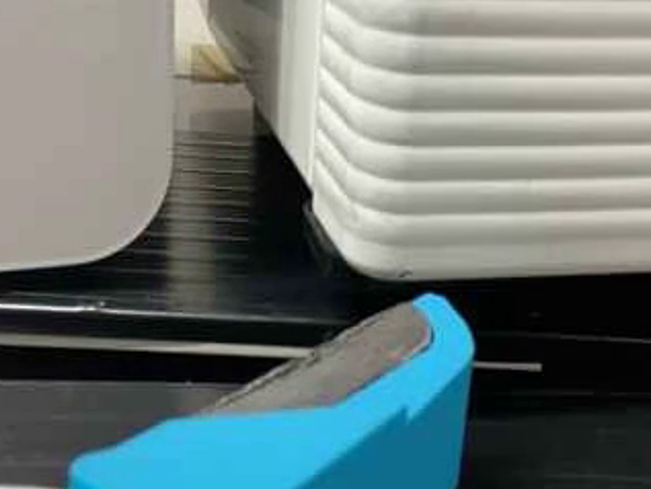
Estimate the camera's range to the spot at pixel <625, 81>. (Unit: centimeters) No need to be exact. ~23 centimeters
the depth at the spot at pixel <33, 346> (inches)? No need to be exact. ~11 inches
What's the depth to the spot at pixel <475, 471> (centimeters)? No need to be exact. ~24 centimeters
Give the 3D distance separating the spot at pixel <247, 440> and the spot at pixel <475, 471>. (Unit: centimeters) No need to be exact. ~15 centimeters
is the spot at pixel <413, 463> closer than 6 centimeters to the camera nope
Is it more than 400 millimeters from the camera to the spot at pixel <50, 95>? nope
